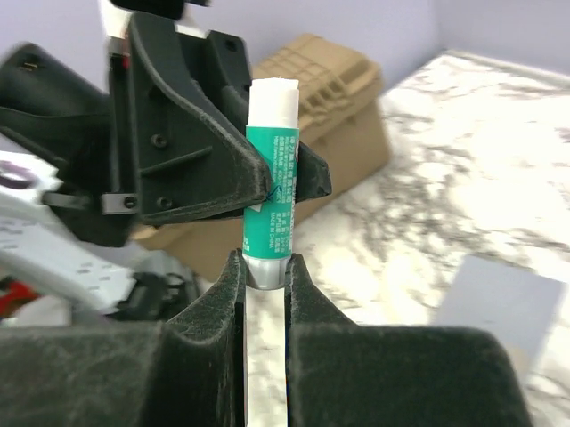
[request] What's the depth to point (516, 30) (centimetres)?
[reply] 62.1
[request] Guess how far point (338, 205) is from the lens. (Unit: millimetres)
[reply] 632
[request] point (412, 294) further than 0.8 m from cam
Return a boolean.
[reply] False
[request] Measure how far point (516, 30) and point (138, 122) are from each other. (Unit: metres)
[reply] 0.727
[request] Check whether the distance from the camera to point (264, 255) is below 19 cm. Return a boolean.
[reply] True
